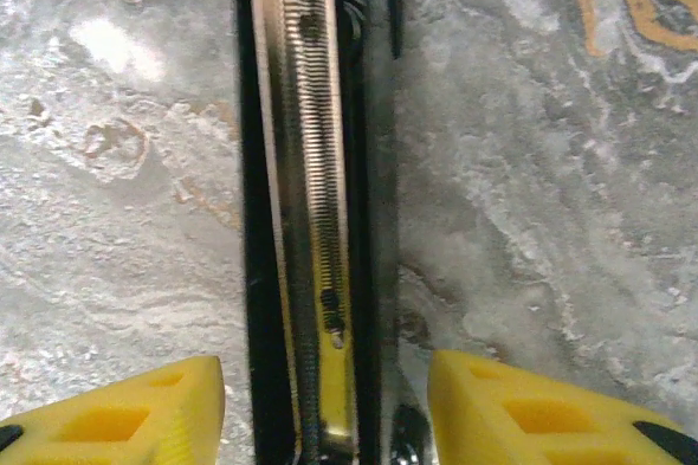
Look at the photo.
Tell me whether the finely ribbed strip @ [322, 188] is above or below the gripper axis in the wrist view, and how far.
4.2 cm up

